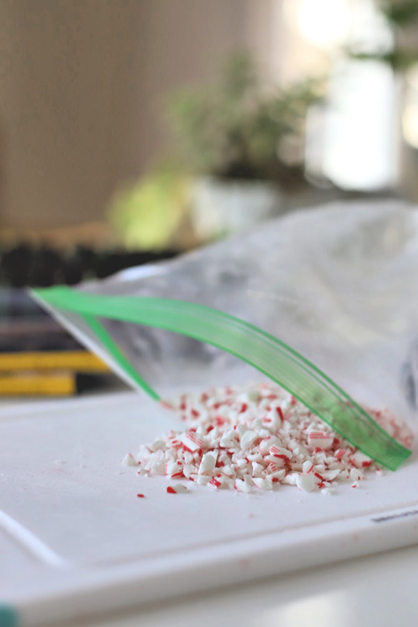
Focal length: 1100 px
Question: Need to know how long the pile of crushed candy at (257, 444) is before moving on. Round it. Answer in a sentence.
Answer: Along its longest axis, the pile of crushed candy at (257, 444) measures 14 cm.

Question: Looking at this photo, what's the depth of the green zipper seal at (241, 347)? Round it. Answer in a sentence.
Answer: From the lens, the green zipper seal at (241, 347) is about 56 cm away.

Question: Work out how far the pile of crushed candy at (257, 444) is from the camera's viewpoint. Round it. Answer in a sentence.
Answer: From where the picture was taken, the pile of crushed candy at (257, 444) is about 55 cm away.

